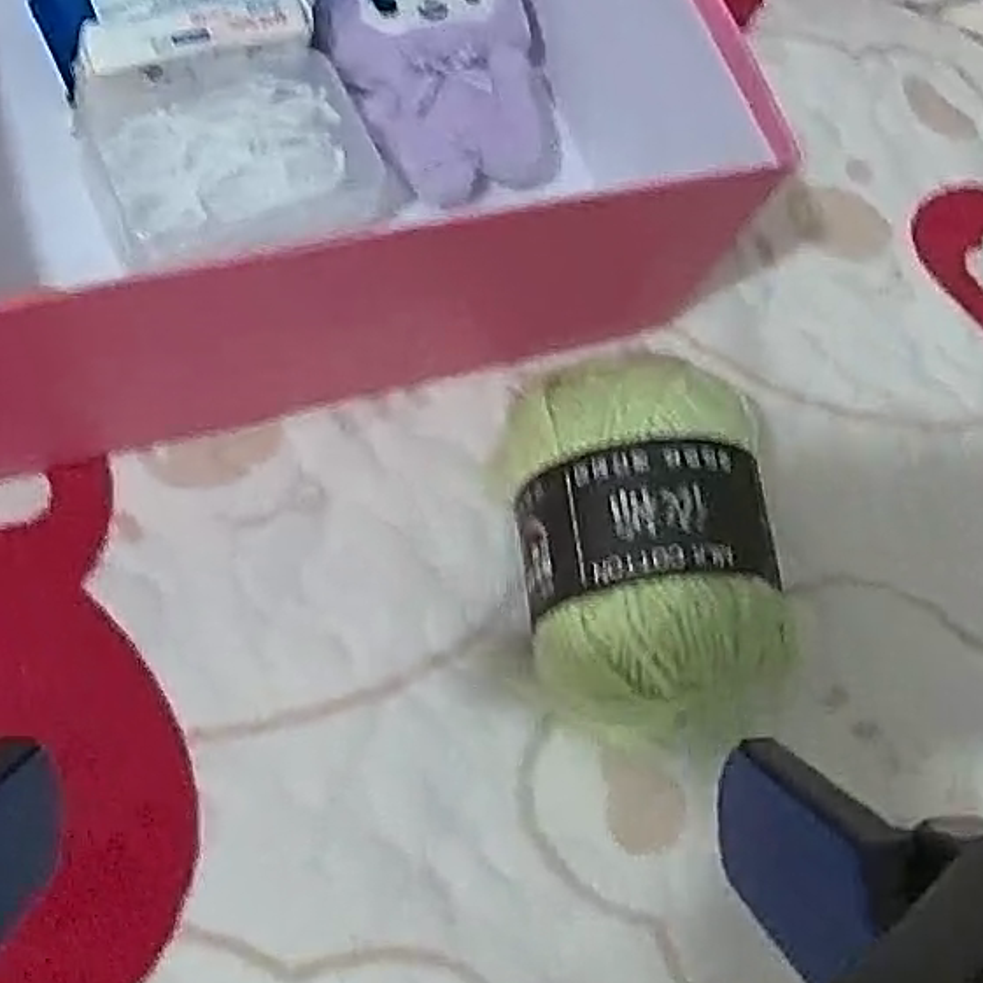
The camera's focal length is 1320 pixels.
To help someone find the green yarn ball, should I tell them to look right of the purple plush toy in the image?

Yes.

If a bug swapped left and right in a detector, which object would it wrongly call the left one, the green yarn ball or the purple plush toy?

The green yarn ball.

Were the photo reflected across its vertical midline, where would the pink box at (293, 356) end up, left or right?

Right.

